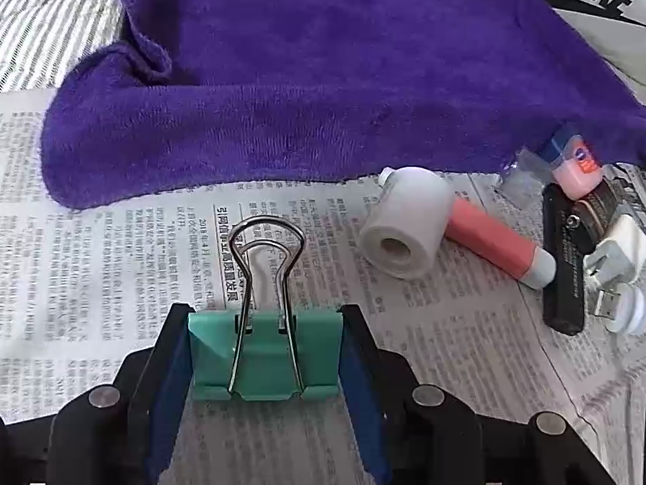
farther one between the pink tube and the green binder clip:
The pink tube
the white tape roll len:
4.1 cm
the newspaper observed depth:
14.1 cm
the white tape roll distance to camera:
13.8 cm
